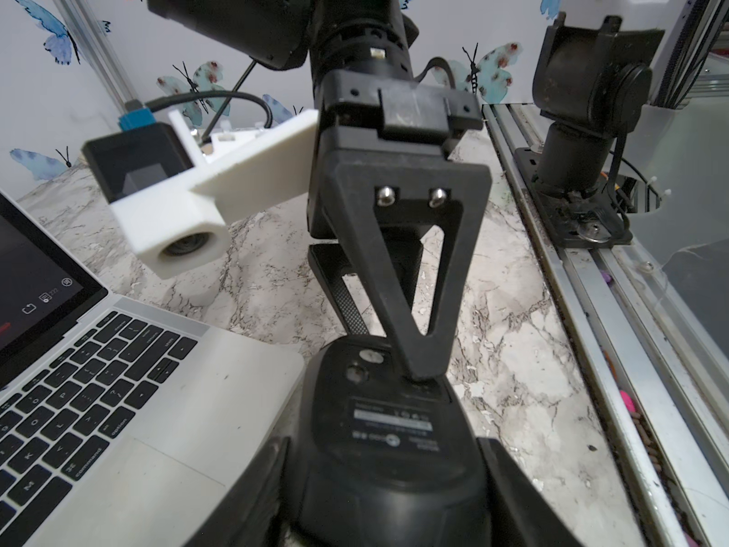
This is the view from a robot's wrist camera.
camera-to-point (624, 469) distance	0.169 m
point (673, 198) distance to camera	0.333 m
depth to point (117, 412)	0.213 m
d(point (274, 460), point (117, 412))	0.197 m
